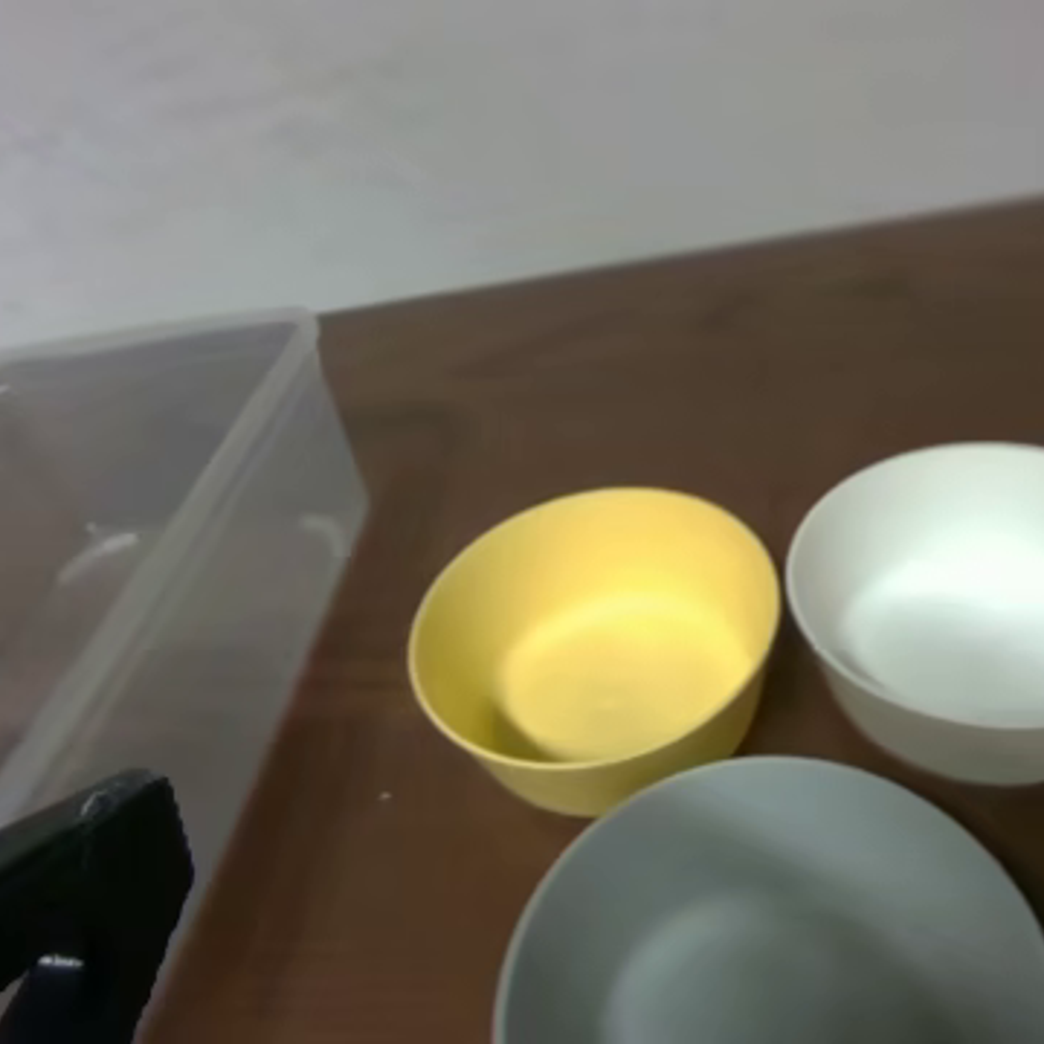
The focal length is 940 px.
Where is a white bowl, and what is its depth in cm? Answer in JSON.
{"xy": [999, 578], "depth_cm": 32.7}
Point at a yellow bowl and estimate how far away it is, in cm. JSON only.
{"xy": [593, 627], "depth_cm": 35.3}
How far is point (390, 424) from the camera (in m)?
0.504
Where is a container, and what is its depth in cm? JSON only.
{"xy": [13, 613], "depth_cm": 41.0}
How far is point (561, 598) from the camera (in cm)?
35.1
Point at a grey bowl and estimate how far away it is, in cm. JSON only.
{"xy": [775, 909], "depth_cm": 25.8}
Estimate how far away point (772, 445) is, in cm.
42.1
